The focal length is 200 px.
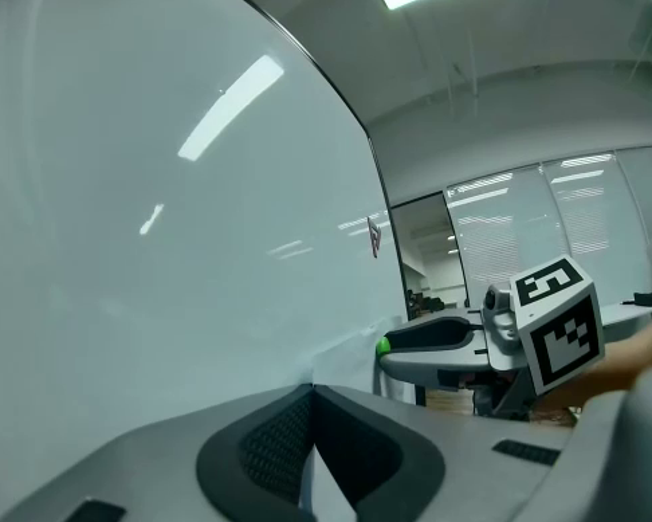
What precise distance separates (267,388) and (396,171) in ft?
8.92

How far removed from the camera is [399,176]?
2.35m

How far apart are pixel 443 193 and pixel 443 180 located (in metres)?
0.15

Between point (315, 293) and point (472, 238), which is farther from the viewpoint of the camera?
point (472, 238)

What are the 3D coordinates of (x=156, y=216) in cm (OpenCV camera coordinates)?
(-6.0, -1.8, 5.9)

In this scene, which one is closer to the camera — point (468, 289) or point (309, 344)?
point (309, 344)

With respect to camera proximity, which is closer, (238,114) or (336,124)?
(238,114)

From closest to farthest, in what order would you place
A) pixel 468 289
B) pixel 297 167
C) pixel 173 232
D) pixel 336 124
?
pixel 173 232 < pixel 297 167 < pixel 336 124 < pixel 468 289

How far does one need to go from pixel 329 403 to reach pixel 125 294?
0.312ft

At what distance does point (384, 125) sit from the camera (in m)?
2.47

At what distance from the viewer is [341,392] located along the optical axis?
0.299 ft

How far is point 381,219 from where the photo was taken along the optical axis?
13.63 inches

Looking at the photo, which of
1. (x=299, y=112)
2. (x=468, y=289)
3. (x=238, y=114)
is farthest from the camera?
(x=468, y=289)

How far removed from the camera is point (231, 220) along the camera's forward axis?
8.8 cm

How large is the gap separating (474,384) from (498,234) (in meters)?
2.36

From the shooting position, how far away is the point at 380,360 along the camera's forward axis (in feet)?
0.59

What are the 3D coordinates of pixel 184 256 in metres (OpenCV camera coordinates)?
(-0.052, -0.003, 0.065)

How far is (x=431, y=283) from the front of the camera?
2.31 meters

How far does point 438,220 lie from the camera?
2.28 meters

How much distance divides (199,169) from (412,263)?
262.1 cm

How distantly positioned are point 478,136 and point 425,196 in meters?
0.97

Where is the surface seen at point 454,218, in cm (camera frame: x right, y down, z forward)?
(138.4, -49.0, 201.6)

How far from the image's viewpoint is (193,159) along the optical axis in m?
0.08
